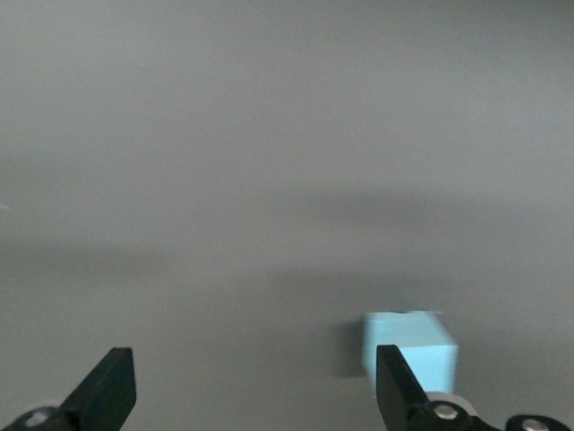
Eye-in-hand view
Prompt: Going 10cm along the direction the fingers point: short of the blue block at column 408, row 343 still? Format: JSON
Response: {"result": true}

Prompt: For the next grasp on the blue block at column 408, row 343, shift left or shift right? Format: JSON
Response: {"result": "right"}

